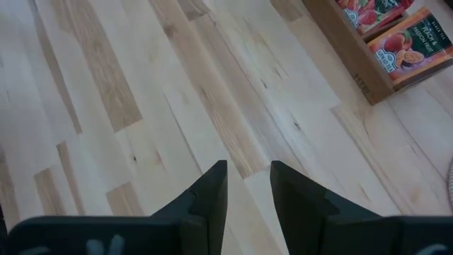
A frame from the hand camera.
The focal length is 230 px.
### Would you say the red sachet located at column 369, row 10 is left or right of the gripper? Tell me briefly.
It's right for the red sachet located at column 369, row 10.

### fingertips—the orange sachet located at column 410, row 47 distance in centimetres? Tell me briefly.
roughly 29 cm

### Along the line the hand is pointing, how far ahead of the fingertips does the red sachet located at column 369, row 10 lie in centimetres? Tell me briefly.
Estimated 24 cm.

